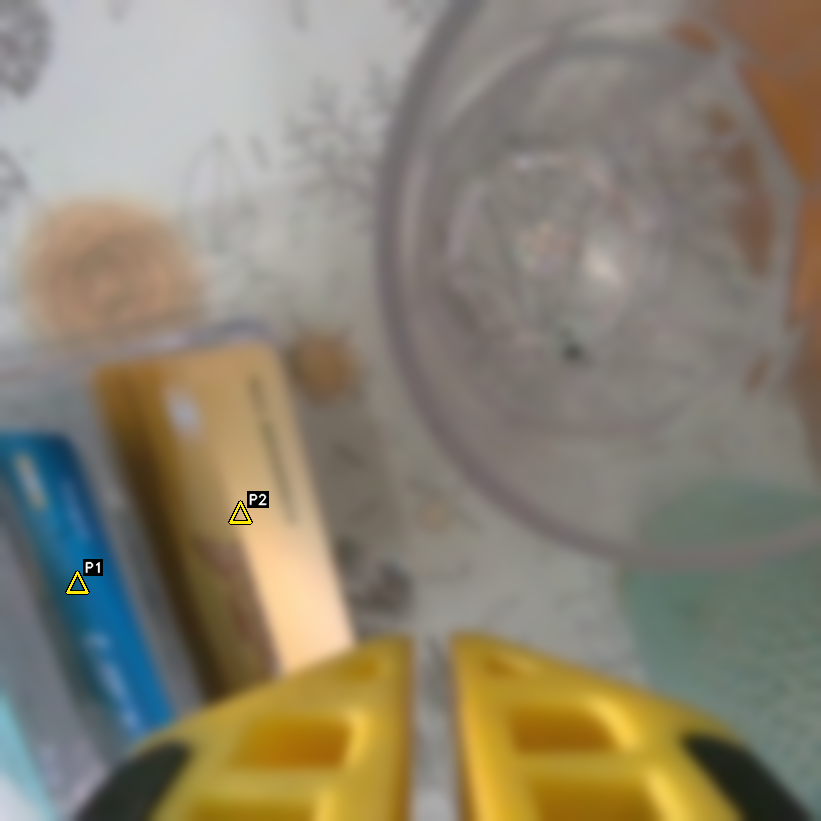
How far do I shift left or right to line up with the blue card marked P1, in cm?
left 6.8 cm
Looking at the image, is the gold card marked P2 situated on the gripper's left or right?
left
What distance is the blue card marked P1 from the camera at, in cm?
about 12.9 cm
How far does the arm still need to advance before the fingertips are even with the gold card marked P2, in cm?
about 2.8 cm
